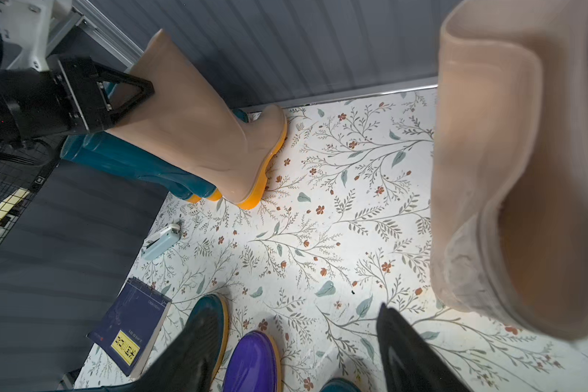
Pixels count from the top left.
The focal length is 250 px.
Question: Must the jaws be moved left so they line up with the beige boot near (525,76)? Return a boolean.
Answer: false

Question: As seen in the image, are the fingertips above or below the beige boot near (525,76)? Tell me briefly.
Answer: In the image, the fingertips are below the beige boot near (525,76).

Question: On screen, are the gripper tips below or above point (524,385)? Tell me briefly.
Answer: In the image, the gripper tips are above point (524,385).

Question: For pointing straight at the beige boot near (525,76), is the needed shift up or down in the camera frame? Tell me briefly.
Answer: Up.

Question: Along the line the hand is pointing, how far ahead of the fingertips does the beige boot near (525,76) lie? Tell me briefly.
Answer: About 6.0 centimetres.

